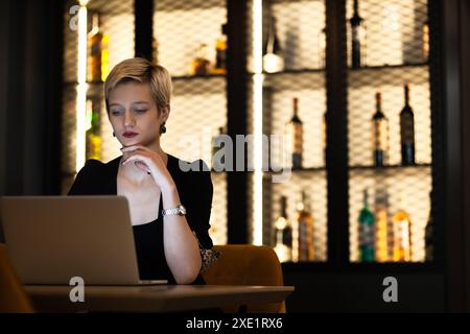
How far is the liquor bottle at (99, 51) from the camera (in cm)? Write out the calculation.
Endpoints: (98, 12), (98, 83)
Real size ~ 33.9 cm
Size in pixels = 83 - 12 = 71 px
Focal length ~ 850 px
Distance = focal length * real size / size in pixels = 850 * 33.9 / 71 = 405.8 cm
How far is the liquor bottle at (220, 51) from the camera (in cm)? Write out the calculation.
Endpoints: (222, 24), (219, 74)
Real size ~ 23.2 cm
Size in pixels = sqrt((222 - 219)**2 + (74 - 24)**2) = 50 px
Distance = focal length * real size / size in pixels = 850 * 23.2 / 50 = 394.4 cm
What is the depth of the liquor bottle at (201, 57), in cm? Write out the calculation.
Endpoints: (201, 43), (201, 75)
Real size ~ 14.8 cm
Size in pixels = 75 - 43 = 32 px
Distance = focal length * real size / size in pixels = 850 * 14.8 / 32 = 393.1 cm
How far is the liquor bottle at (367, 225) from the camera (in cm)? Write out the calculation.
Endpoints: (366, 189), (366, 261)
Real size ~ 31.3 cm
Size in pixels = 261 - 189 = 72 px
Distance = focal length * real size / size in pixels = 850 * 31.3 / 72 = 369.5 cm
